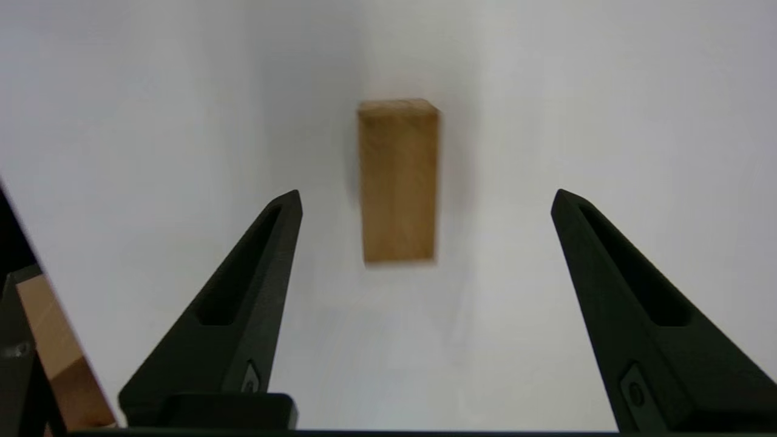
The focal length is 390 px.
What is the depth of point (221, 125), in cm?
17.9
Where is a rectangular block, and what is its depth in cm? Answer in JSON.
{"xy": [397, 122], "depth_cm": 14.5}
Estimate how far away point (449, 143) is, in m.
0.192
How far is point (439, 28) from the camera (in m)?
0.174
